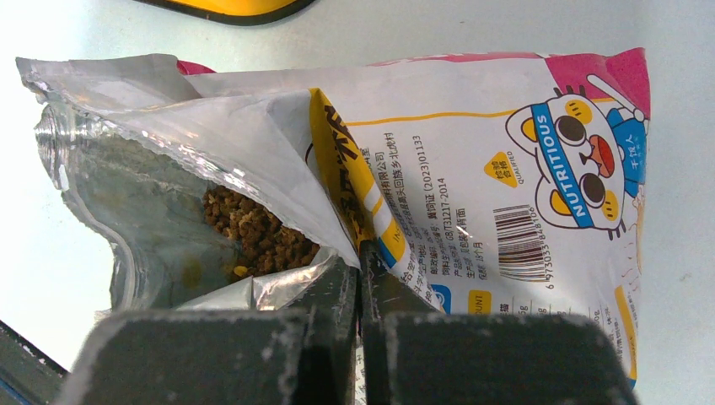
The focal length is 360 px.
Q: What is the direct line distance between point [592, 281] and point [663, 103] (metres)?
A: 0.181 meters.
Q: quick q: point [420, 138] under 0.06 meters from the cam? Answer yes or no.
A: No.
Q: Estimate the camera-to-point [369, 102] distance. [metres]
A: 0.139 meters.
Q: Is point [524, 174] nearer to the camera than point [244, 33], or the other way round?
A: Point [524, 174].
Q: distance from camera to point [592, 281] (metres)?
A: 0.146 meters.
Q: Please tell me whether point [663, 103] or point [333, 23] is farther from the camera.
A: Point [333, 23].
